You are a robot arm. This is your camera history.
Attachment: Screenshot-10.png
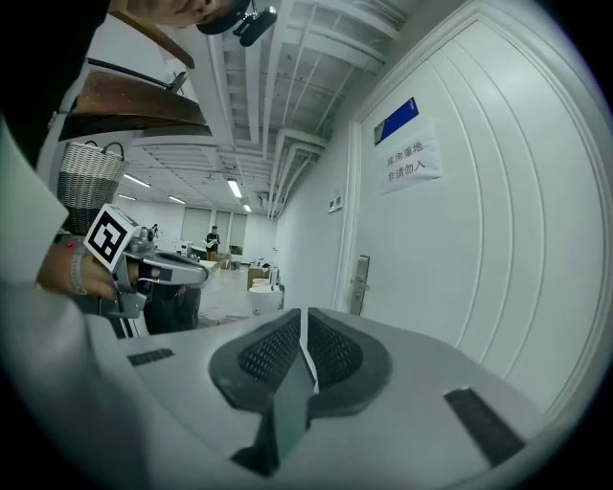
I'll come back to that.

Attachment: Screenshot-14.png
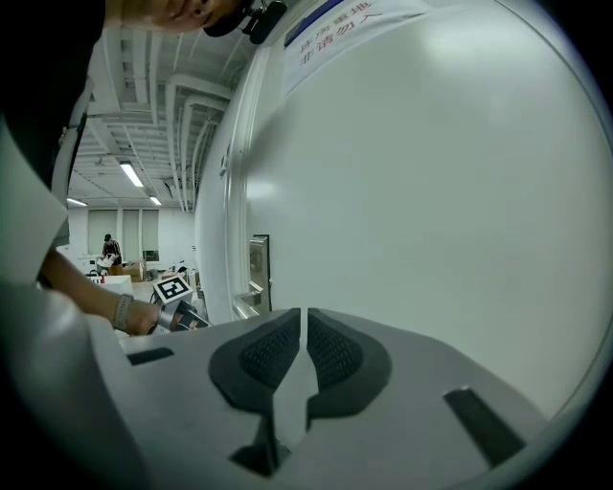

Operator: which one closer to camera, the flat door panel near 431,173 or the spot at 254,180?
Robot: Should be the flat door panel near 431,173.
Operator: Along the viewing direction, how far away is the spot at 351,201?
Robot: It's roughly 0.14 m from the lens.
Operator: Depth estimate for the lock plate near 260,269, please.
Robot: Estimated at 0.27 m.
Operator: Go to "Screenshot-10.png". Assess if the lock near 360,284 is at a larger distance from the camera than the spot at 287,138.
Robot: No.
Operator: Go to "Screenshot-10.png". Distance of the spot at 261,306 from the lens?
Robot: 2.31 m, roughly.
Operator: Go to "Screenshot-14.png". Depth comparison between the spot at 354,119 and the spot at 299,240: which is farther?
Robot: The spot at 299,240 is further away.
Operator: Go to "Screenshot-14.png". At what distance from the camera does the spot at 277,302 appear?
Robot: I'd say 0.25 m.
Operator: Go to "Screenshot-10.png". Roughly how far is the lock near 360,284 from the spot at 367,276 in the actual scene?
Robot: Around 0.05 m, point to point.
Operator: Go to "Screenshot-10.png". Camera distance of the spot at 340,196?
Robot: That's 0.97 m.
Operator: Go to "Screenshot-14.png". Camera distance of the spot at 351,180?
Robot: It's about 0.14 m away.
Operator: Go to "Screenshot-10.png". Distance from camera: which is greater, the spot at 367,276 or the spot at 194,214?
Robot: The spot at 194,214 is deeper.
